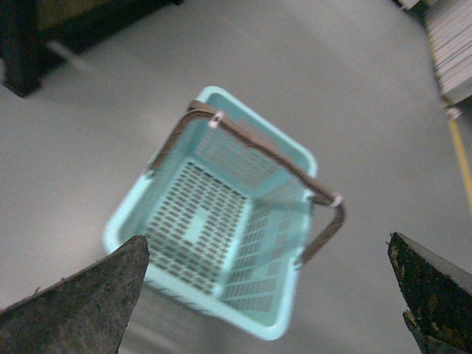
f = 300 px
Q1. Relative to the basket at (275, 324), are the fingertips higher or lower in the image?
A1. Higher

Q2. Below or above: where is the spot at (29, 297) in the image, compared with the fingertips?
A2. Below

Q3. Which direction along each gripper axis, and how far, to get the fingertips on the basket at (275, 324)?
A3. 0.046m to the right, 0.304m down, 0.173m forward

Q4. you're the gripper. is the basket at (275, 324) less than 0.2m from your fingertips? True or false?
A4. False

